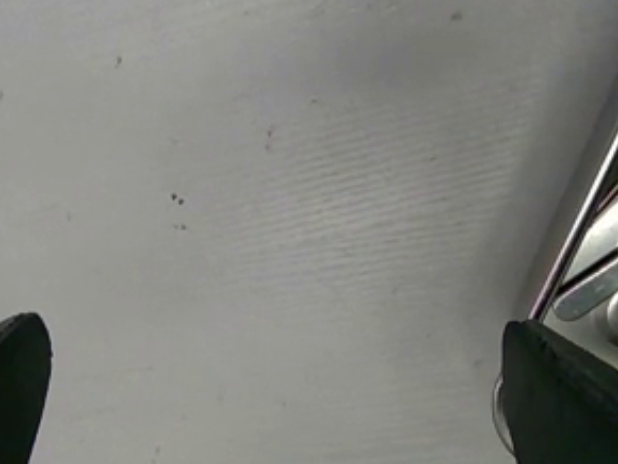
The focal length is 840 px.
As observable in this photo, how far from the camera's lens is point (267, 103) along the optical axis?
0.279m

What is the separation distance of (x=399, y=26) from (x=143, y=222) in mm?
113

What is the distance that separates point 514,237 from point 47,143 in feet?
0.542

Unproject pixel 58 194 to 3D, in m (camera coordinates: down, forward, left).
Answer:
(-0.013, 0.301, 0.090)

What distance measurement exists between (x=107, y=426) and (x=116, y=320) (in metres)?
0.049

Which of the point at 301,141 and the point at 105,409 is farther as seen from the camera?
the point at 105,409

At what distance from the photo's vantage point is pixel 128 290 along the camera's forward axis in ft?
1.020

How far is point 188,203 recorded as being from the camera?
0.969 ft

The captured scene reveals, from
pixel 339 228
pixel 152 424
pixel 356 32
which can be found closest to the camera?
pixel 356 32

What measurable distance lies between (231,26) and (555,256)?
0.131m

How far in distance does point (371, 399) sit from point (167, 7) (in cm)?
15.8

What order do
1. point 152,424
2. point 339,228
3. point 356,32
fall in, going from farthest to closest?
point 152,424 → point 339,228 → point 356,32

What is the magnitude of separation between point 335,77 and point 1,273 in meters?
0.148

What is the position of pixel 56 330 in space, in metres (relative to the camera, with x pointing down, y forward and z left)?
(0.038, 0.322, 0.097)

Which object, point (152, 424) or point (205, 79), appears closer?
point (205, 79)

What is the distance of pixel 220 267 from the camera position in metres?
0.303

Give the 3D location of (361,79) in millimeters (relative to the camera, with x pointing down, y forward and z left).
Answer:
(-49, 272, -17)

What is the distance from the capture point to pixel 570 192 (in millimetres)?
276

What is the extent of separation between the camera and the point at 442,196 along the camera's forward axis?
0.928ft

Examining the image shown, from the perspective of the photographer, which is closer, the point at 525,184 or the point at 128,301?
the point at 525,184

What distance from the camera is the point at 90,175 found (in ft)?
0.973

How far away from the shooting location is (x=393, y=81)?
0.271 meters

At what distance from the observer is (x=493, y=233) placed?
28.5 cm
